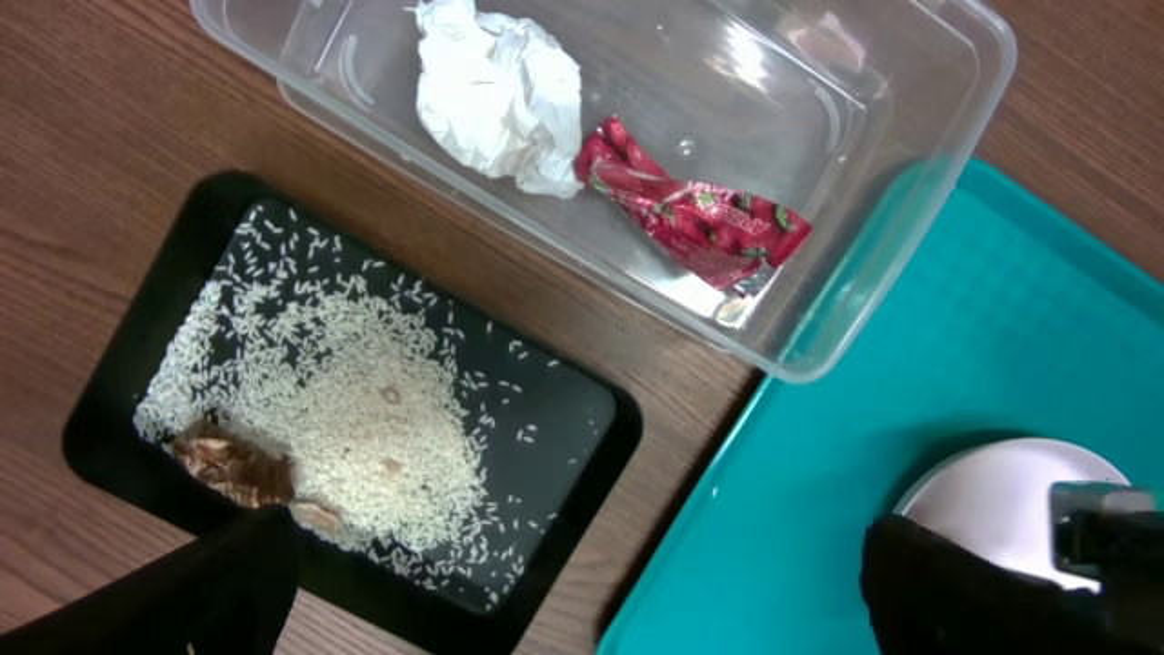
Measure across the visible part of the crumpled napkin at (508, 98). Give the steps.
Real span: about 8.5 cm
Opposite edges: (417, 100), (580, 97)
Apparent span = sqrt((580 - 417)^2 + (100 - 97)^2) = 163 px
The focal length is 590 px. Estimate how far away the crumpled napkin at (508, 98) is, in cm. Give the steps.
Distance from the camera = focal length * real span / apparent span = 590 * 8.5 / 163 = 30.8 cm
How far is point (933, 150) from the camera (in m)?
0.277
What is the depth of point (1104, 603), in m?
0.253
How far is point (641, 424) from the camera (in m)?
0.363
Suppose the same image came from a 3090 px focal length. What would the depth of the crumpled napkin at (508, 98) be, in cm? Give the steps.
Distance from the camera = focal length * real span / apparent span = 3090 * 8.5 / 163 = 161.1 cm
